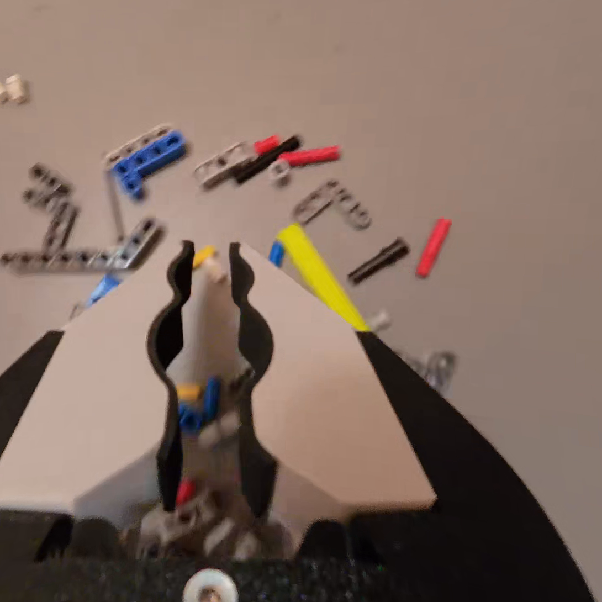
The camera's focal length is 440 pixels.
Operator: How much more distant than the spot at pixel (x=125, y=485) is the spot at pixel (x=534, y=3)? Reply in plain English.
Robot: Just about 5.4 in.
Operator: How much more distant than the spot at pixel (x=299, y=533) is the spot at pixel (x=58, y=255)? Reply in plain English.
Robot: Just about 3.3 in.
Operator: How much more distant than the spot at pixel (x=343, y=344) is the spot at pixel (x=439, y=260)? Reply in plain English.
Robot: Just about 3.4 in.
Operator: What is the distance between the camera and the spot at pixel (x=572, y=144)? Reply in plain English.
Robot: 7.6 in from the camera.
